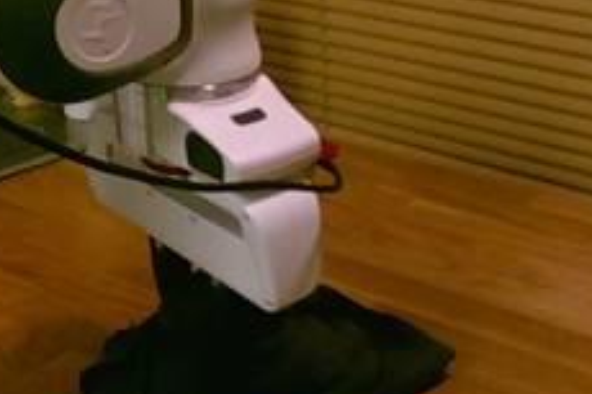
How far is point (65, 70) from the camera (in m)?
0.48
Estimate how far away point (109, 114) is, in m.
0.65
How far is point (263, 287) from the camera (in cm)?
58.9
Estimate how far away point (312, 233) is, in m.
0.59
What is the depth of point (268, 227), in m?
0.56
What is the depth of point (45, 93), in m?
0.49
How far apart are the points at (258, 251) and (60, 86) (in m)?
0.14
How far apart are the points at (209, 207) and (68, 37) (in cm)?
15.4
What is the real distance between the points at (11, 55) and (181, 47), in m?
0.09
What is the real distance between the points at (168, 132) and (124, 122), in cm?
3.6
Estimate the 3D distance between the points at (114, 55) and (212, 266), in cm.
16.3
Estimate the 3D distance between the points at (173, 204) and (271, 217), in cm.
9.6
